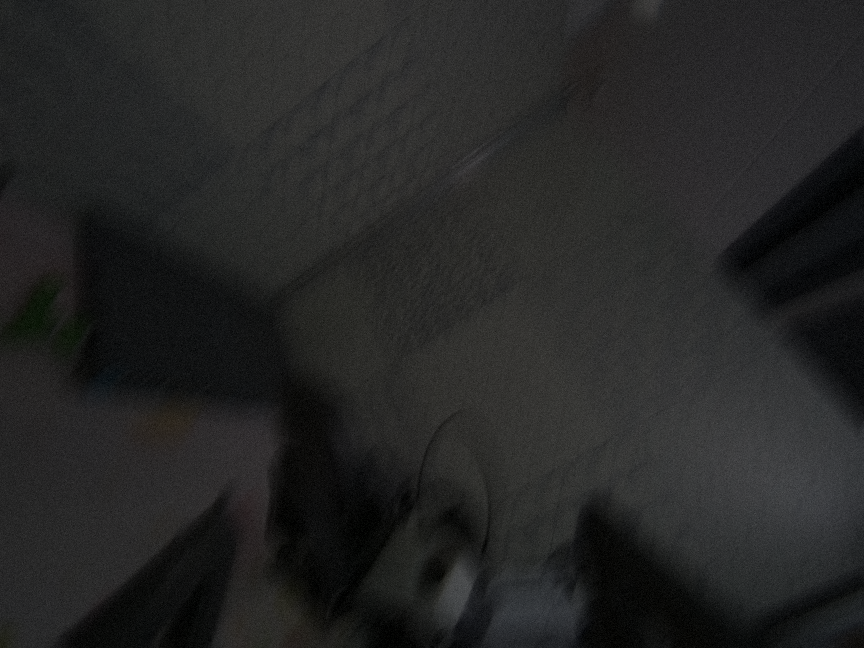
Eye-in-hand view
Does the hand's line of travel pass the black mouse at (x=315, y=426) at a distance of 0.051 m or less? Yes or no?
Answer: no
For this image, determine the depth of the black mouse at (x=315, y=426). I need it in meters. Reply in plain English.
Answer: Close to 0.191 m.
